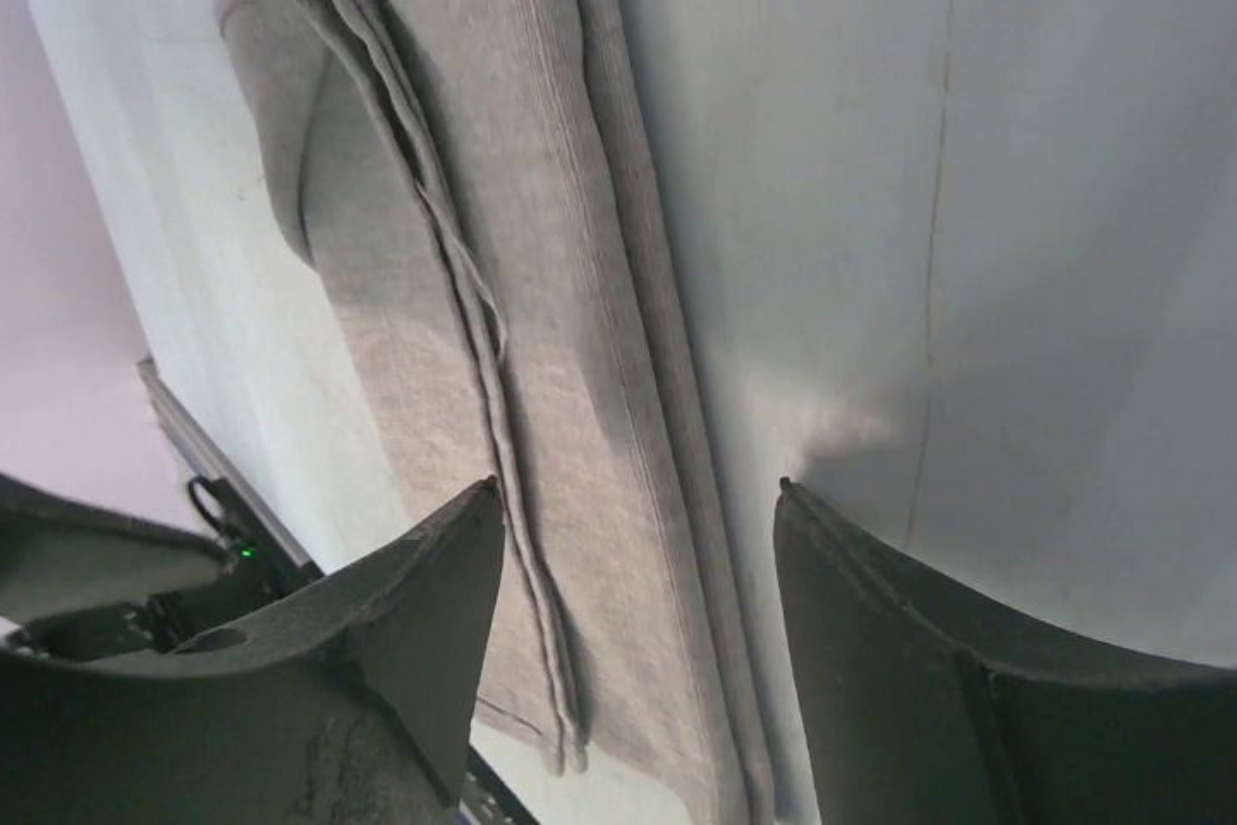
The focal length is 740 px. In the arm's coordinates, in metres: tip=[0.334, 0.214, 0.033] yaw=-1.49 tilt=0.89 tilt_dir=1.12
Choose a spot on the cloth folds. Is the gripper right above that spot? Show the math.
Cloth folds: at (548, 311)
Going straight down, the gripper lands at: (712, 456)
Gap right in the image ≈ -0.045 m
Gap up in the image ≈ 0.024 m
Image right, in the arm's axes = (cos(yaw), sin(yaw)) = (cos(-1.49), sin(-1.49)) = (0.081, -0.997)
Image up, in the arm's axes = (-sin(yaw), cos(yaw)) = (0.997, 0.081)
Move = gap right * image right + gap up * image up = -0.045 * (0.081, -0.997) + 0.024 * (0.997, 0.081) = (0.020, 0.047) m
New position = tip + move = (0.334, 0.214) + (0.020, 0.047) = (0.354, 0.261) m
Distance to move = sqrt(0.020^2 + 0.047^2) = 0.051 m
Lined up (within 0.02 m)? 0.051 >= 0.02, so no
